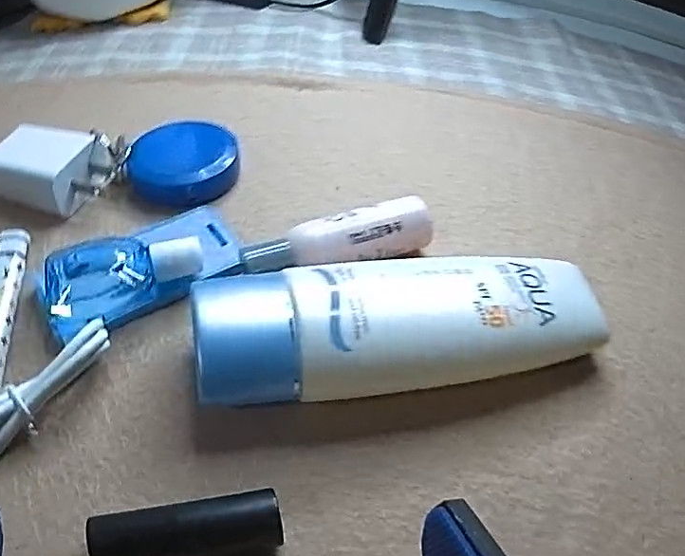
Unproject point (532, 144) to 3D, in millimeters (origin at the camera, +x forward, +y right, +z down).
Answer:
(296, 103, -71)

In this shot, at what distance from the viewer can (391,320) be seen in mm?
173

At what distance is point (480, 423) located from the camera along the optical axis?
0.184 metres

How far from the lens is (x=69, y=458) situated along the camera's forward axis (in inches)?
6.31

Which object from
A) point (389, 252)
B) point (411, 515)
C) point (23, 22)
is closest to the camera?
point (411, 515)

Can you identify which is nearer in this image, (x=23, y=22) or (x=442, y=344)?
(x=442, y=344)

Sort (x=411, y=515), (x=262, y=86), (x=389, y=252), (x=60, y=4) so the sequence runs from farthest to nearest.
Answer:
(x=60, y=4) > (x=262, y=86) > (x=389, y=252) > (x=411, y=515)

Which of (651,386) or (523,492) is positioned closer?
(523,492)

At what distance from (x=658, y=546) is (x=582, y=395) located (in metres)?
0.060

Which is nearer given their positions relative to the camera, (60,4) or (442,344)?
(442,344)

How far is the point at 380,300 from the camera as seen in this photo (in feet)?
0.579

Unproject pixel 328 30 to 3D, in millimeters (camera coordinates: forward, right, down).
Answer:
(373, -3, -166)

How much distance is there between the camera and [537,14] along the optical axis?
0.429 meters

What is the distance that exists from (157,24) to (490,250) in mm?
284

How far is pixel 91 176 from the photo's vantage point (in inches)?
9.44

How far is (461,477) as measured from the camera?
0.561 ft

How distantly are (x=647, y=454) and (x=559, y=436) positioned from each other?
37mm

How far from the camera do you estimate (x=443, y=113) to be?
1.004 feet

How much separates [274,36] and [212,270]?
0.217 meters

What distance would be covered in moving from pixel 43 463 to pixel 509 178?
0.233 meters

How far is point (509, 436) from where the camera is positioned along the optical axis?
0.597 ft

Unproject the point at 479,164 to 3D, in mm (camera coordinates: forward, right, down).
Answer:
(277, 68, -55)

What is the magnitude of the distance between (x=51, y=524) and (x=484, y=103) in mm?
294
